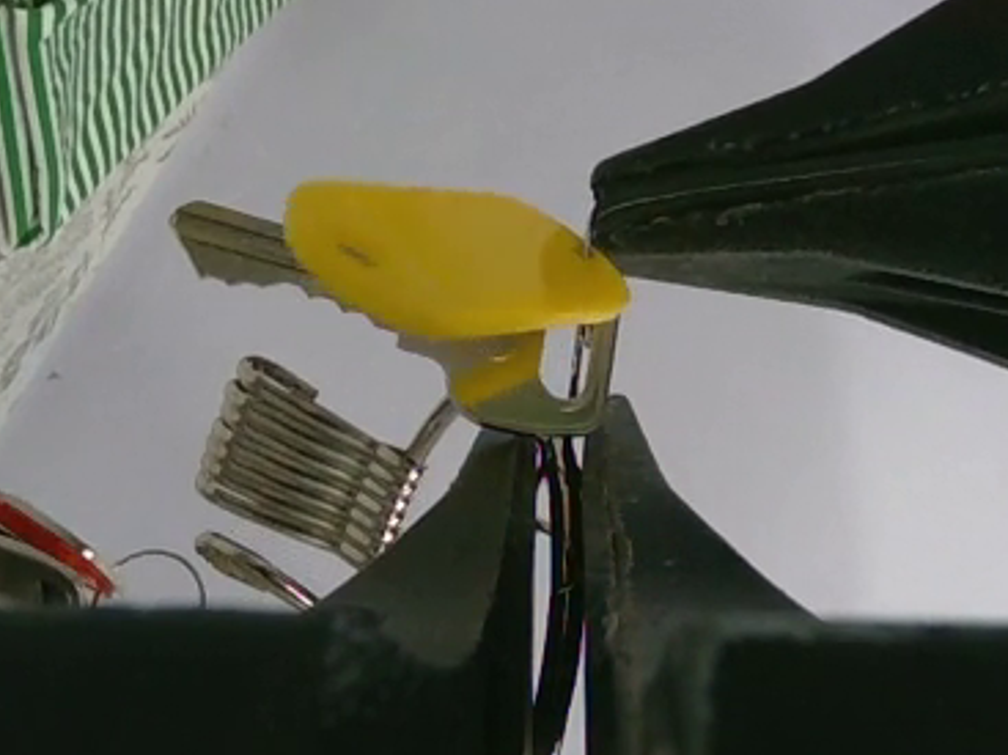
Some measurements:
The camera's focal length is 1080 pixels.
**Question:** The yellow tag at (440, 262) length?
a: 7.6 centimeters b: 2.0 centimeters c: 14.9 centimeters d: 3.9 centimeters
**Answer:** d

